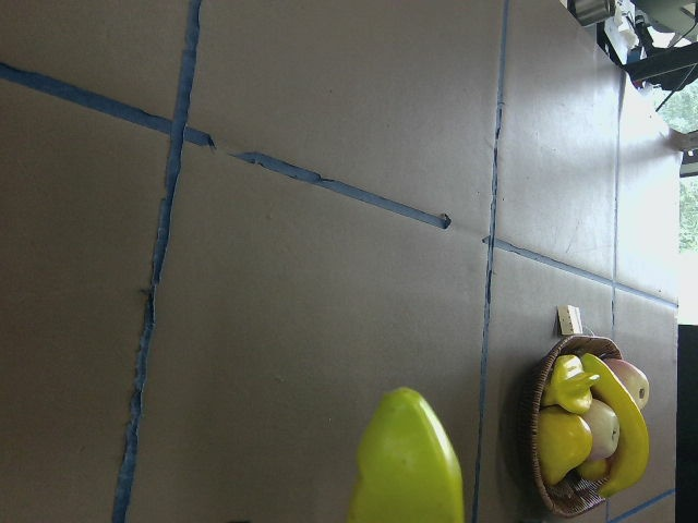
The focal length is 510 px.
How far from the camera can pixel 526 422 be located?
58.9 cm

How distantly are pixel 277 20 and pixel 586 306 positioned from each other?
0.631 meters

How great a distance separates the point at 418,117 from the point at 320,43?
0.439ft

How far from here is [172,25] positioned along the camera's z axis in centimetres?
33.7

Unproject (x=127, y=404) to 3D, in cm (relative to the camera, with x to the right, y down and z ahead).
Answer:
(-13.6, 8.6, 31.0)

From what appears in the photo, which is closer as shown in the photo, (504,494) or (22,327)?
(22,327)

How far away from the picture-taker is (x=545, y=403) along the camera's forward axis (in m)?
0.609

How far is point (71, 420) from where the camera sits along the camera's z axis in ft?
0.946

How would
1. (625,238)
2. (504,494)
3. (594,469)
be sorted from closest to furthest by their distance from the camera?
(504,494) < (594,469) < (625,238)

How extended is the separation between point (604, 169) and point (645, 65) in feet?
1.208

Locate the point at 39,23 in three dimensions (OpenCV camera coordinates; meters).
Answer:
(-0.174, -0.136, 0.283)

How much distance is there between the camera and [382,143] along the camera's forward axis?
476 mm

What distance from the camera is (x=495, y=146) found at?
616mm

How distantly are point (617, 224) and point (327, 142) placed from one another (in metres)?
0.675

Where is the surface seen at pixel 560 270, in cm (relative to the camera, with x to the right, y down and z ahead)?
(30.2, 0.9, 72.8)

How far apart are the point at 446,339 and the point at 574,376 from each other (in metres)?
0.191

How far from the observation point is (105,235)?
0.997 feet

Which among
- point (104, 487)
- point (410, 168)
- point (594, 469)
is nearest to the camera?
point (104, 487)

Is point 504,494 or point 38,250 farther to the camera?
point 504,494

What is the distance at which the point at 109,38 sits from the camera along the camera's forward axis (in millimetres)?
309

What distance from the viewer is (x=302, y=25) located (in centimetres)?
41.4

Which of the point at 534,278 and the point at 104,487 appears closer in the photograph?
the point at 104,487

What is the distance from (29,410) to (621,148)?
97.0cm
